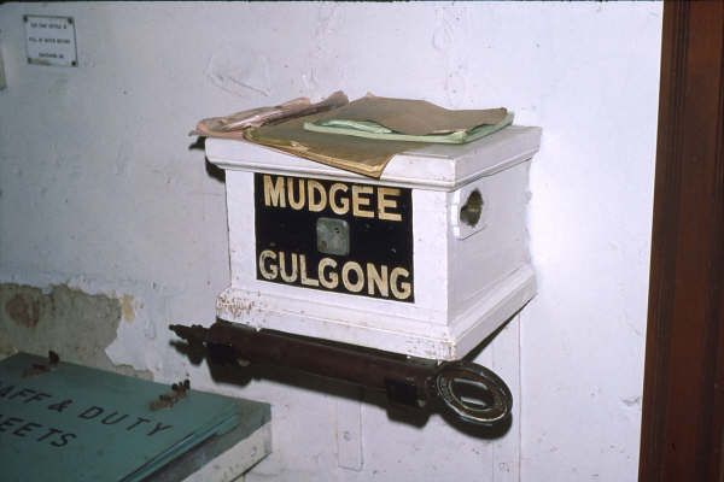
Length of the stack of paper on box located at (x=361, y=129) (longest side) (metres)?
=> 0.45
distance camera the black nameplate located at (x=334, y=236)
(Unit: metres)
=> 1.79
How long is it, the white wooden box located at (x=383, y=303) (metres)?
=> 0.42
